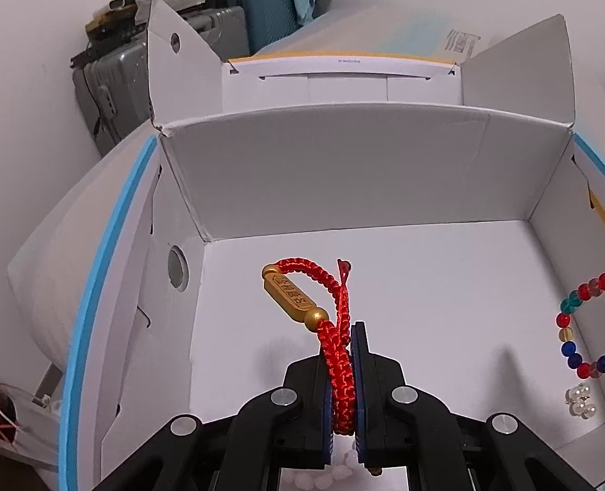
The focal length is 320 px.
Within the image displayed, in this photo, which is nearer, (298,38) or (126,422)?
(126,422)

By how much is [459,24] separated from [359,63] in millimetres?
836

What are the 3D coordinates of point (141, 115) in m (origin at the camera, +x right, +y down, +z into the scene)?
(-0.352, -0.277, 0.584)

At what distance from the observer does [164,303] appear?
0.193m

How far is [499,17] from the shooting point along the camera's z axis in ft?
2.494

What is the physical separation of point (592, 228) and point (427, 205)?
5.83 inches

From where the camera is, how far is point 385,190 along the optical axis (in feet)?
0.810

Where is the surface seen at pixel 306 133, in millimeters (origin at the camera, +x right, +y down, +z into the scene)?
(2, -75, 206)

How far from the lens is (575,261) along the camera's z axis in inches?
7.92

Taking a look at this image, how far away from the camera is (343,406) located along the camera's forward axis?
0.272 ft

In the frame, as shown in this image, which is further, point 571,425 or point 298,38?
point 298,38

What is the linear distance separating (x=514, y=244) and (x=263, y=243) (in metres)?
0.235

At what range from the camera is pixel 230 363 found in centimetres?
21.3

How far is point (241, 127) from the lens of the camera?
0.201 meters

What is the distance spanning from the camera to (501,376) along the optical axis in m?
0.184

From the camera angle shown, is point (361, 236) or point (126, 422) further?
point (361, 236)

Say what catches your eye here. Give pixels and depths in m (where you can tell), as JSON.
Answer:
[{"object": "white box", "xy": [355, 167], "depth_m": 0.229}, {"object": "gold bar charm", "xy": [292, 298], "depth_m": 0.113}, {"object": "red bracelet", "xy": [336, 334]}]

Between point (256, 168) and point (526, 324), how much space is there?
0.800 feet
